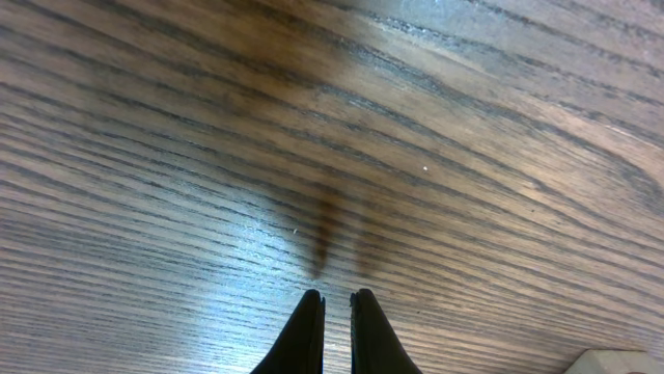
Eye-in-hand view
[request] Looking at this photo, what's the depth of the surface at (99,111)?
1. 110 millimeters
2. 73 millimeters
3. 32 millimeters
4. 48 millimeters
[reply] 2.
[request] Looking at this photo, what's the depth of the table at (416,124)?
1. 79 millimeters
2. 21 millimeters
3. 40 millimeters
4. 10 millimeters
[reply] 1.
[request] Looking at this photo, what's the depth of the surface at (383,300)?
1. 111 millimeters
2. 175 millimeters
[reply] 1.
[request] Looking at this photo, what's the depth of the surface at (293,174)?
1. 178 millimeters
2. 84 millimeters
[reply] 2.
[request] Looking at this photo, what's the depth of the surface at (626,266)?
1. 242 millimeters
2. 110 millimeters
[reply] 2.
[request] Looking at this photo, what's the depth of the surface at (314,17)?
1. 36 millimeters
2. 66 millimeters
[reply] 2.
